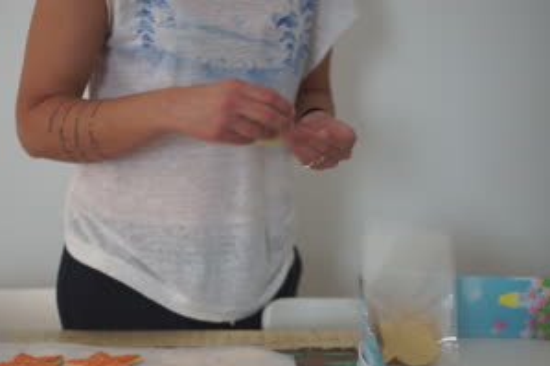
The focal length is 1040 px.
Estimate how far from the lens the black pant at (133, 306) is. Answer in a sentence. -> I'd estimate 1.32 m.
For this image, determine the depth of the clear plastic bag of dough at (411, 293). Answer in a sentence. -> I'd say 1.17 m.
Which one is less deep in the scene, the point at (28, 317) or the point at (241, 243)? Tell me briefly. -> Looks like the point at (241, 243).
Distance from the clear plastic bag of dough at (411, 293) to the black pant at (133, 306)? Tell me briefly. -> Approximately 0.36 m.
